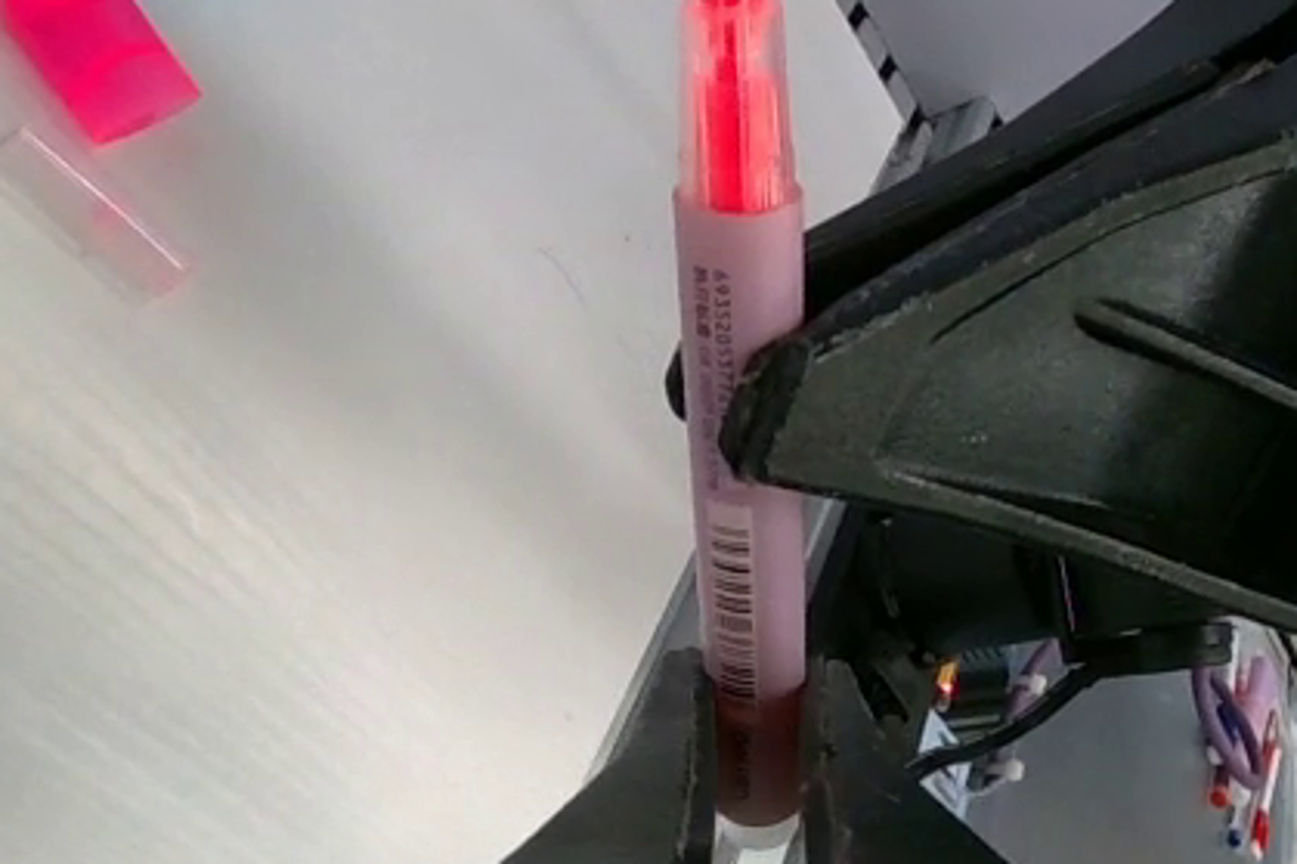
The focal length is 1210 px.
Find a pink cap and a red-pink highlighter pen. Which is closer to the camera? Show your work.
Pink cap: at (97, 51), depth ≈ 23.9 cm
Red-pink highlighter pen: at (735, 249), depth ≈ 9.9 cm
Compare the depths: 9.9 < 23.9
Closer: red-pink highlighter pen
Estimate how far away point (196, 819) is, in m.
0.24
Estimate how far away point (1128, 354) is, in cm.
12.4
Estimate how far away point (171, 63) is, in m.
0.25
